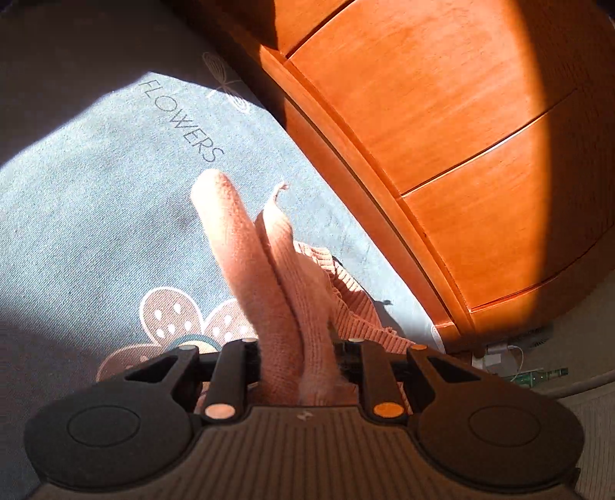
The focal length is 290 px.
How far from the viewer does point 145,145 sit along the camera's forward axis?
22.9cm

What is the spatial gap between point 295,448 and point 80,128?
0.959ft

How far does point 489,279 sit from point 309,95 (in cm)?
39.9

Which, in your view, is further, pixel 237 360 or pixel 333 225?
pixel 333 225

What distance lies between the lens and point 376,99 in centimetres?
32.1

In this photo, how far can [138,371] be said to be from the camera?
7.2 centimetres

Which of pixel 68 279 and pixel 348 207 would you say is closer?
pixel 68 279

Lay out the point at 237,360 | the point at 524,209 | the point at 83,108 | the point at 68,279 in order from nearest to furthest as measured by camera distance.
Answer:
the point at 237,360 → the point at 68,279 → the point at 83,108 → the point at 524,209

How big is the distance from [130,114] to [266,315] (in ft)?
0.872

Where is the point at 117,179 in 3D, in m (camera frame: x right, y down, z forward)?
(-0.162, -0.069, 0.203)

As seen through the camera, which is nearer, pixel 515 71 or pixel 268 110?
pixel 515 71

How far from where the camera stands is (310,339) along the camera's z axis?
92mm

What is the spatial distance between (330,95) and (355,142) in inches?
2.90

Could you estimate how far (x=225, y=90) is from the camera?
0.323 metres

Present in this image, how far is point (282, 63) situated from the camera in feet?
1.023

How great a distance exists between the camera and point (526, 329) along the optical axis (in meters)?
0.429

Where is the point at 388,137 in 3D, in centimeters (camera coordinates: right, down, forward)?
(11.0, -16.3, 34.8)

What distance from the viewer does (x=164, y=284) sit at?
0.690ft

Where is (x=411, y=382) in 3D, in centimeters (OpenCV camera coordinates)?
(3.4, 3.9, 8.1)

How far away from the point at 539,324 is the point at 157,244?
2.050 feet

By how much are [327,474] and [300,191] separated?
342mm

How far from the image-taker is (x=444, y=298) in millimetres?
446

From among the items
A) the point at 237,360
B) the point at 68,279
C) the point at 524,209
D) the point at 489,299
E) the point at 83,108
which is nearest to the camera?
the point at 237,360
